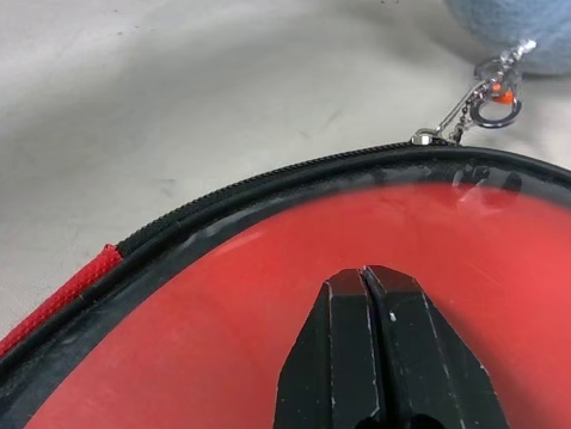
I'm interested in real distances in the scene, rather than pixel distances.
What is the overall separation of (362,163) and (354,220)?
0.057 ft

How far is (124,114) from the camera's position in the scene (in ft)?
0.590

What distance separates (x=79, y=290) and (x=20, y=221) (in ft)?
0.211

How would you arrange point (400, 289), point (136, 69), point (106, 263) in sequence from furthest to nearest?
point (136, 69)
point (106, 263)
point (400, 289)

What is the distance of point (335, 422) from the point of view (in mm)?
59

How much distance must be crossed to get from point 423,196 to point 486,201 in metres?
0.016

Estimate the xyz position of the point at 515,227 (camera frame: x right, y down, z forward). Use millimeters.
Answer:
(57, 3, 113)

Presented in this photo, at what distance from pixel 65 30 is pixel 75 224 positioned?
0.405ft

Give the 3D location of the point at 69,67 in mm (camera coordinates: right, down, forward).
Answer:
(-91, -62, 205)

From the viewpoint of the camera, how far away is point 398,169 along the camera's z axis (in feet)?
0.413

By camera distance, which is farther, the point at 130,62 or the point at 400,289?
the point at 130,62

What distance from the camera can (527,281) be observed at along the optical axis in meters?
0.105

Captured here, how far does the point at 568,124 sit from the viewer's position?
142mm

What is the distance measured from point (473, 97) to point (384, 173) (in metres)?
0.045

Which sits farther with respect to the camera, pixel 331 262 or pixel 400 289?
pixel 331 262

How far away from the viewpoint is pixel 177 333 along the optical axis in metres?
0.104

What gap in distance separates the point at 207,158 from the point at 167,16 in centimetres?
10.0

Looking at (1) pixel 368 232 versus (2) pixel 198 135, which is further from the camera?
(2) pixel 198 135

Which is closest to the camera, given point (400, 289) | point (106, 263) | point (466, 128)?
point (400, 289)

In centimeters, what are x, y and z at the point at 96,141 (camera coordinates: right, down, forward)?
(-6.7, -2.6, 17.2)

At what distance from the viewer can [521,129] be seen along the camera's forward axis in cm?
14.2

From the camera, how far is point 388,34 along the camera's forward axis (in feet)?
0.628

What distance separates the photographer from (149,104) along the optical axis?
182mm
